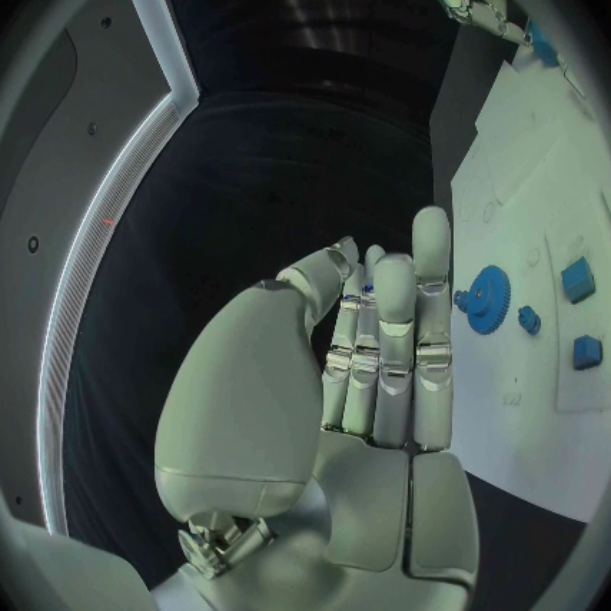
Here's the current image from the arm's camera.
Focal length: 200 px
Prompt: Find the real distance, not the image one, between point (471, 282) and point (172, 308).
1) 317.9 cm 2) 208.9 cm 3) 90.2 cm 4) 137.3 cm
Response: 3

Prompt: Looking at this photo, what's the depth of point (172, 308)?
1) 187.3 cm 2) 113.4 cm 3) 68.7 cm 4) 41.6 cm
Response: 3

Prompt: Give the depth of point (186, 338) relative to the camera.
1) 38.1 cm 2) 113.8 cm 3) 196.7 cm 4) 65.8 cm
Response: 4

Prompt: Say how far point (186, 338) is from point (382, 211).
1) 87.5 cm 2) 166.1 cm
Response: 1

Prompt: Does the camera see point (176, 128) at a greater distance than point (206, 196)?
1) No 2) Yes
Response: 2

